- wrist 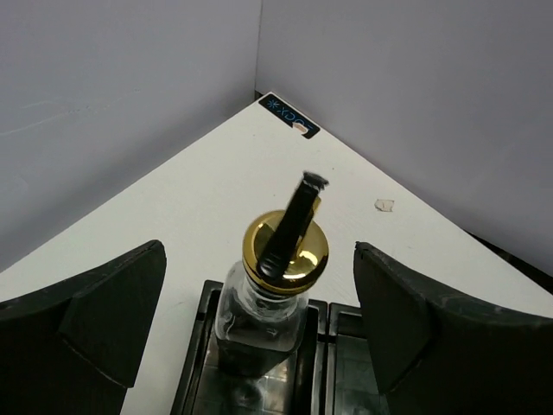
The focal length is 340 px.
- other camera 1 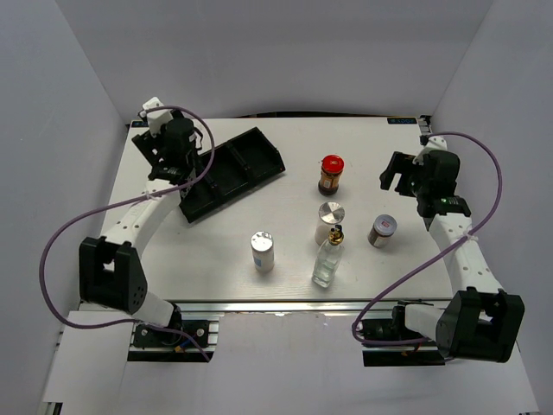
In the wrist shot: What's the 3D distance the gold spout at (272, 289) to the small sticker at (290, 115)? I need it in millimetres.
469 mm
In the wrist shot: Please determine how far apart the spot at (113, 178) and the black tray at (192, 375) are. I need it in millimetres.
307 mm
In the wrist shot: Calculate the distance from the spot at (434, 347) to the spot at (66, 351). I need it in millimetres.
85 mm
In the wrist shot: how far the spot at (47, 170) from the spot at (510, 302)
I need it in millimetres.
592 mm
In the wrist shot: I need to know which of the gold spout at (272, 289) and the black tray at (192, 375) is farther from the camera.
The black tray
